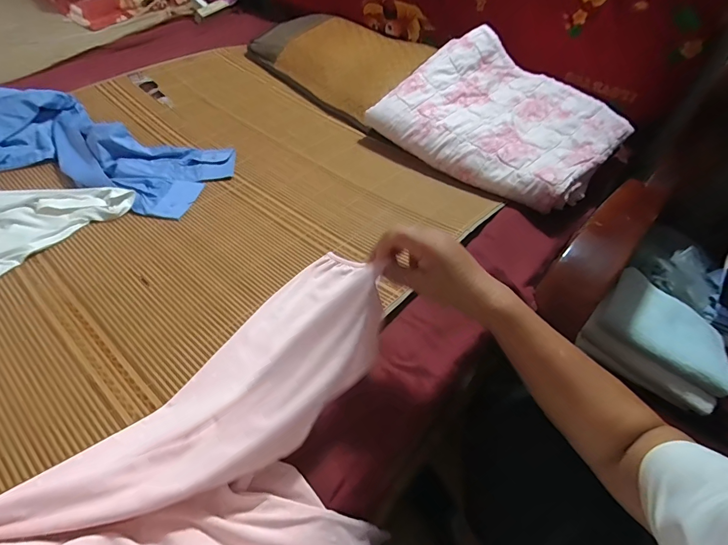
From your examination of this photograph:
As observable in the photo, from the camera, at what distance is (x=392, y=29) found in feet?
3.758

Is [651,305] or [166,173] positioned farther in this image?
[166,173]

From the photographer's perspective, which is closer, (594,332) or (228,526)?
(228,526)

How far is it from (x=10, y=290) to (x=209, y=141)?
489 mm

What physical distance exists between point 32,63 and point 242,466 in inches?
58.75

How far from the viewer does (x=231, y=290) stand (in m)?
0.617

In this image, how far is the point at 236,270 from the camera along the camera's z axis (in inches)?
25.40

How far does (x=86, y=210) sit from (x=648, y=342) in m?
0.950

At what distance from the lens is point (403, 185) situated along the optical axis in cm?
78.7

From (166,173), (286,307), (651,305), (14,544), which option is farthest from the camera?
(166,173)

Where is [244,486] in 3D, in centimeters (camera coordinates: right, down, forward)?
(-11.8, 21.2, 39.1)

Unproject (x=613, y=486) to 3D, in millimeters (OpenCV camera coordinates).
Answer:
(244, 210, 387)

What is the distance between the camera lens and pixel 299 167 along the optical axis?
84.2 cm

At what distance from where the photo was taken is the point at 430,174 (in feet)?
2.752

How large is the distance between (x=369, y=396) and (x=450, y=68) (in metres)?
0.744

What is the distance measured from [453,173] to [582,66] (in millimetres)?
467

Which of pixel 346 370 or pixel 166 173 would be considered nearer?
pixel 346 370

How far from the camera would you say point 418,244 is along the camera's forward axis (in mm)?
406

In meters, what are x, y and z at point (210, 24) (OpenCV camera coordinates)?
(-0.535, -0.863, 1.380)

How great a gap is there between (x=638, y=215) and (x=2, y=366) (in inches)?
35.33

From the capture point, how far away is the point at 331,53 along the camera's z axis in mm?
1074

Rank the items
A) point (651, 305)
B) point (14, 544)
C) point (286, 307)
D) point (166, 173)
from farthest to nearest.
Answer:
1. point (166, 173)
2. point (651, 305)
3. point (286, 307)
4. point (14, 544)

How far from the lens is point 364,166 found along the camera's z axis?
32.99 inches
